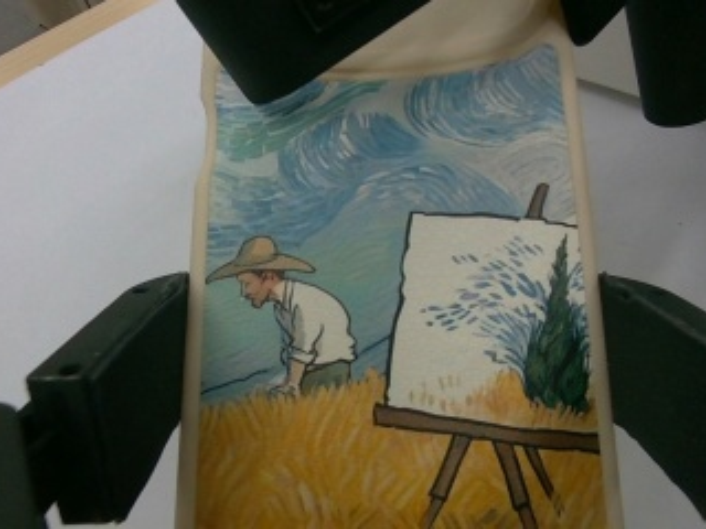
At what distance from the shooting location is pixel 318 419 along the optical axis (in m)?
0.088

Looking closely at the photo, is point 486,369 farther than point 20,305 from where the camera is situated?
No

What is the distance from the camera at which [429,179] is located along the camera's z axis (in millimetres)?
101

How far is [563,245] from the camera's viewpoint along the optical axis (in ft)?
0.311

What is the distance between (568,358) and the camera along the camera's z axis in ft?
0.288

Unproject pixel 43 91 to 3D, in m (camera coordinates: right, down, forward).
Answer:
(-0.216, -0.121, 0.330)

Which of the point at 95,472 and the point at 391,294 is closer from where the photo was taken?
the point at 95,472

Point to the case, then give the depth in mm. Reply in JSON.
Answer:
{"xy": [391, 331], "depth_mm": 92}

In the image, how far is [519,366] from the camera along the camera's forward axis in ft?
0.289

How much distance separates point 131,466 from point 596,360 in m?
0.081

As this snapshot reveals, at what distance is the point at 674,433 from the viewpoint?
7.5 centimetres

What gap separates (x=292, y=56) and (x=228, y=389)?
6.2cm

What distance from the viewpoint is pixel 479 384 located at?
0.287 ft

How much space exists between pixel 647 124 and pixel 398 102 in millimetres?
208

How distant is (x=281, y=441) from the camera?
88 mm

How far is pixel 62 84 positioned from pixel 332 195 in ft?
1.066

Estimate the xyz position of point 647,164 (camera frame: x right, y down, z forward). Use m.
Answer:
(0.147, -0.050, 0.238)

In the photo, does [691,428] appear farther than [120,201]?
No
